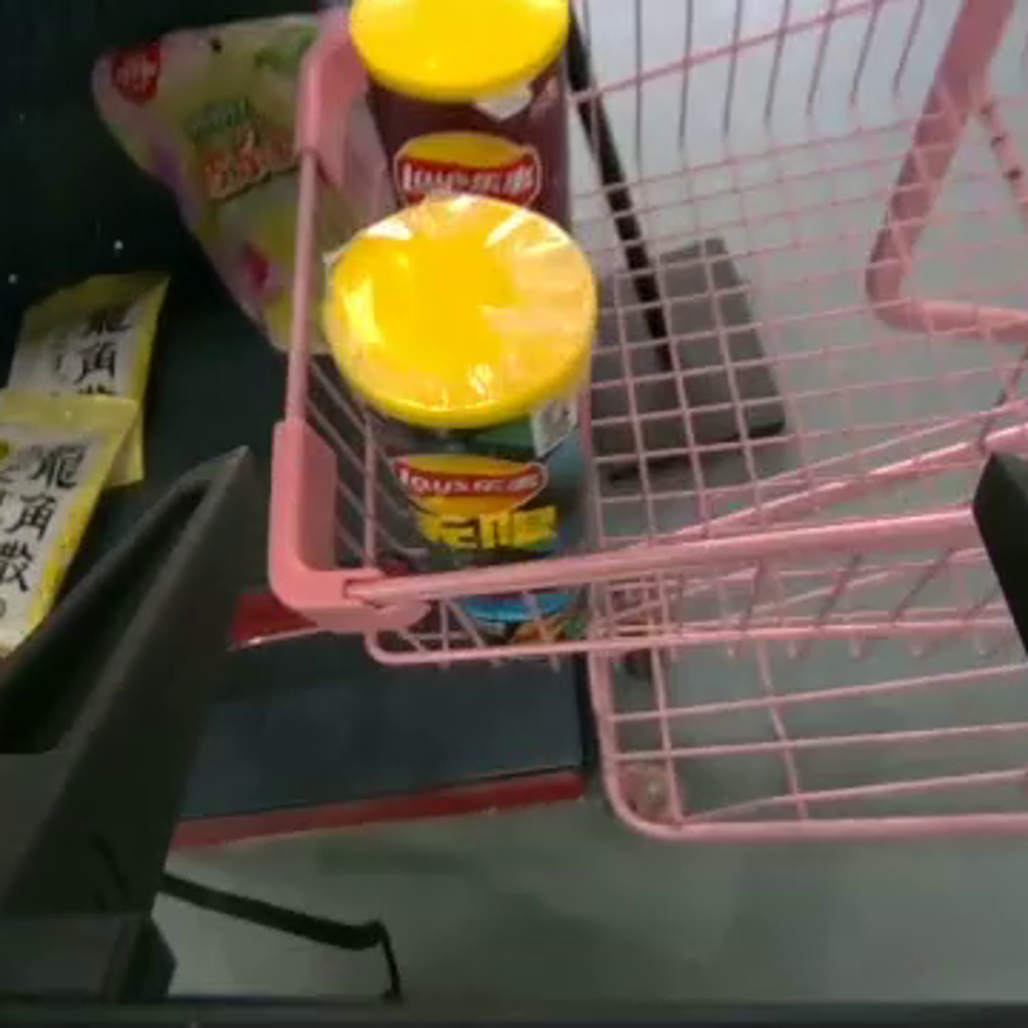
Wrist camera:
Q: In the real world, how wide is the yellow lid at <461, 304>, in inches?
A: 2.7 in.
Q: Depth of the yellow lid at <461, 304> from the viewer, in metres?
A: 0.231 m.
